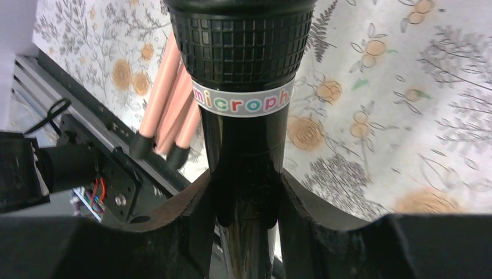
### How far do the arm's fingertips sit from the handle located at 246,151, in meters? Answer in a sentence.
From the fingertips, the distance to the handle located at 246,151 comes to 0.058 meters.

